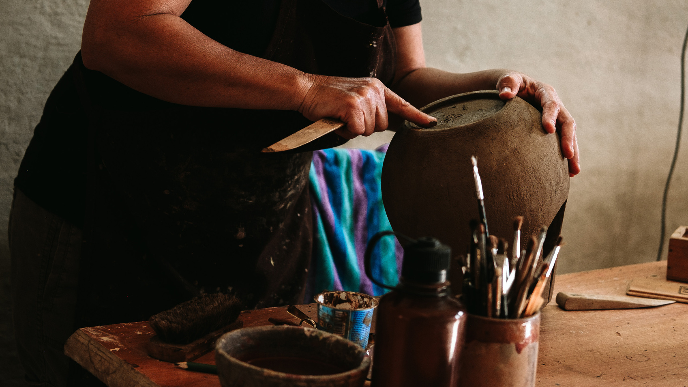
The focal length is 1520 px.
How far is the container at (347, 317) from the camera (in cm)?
149.0
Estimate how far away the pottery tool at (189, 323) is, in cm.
149.3
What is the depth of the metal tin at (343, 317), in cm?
149.0
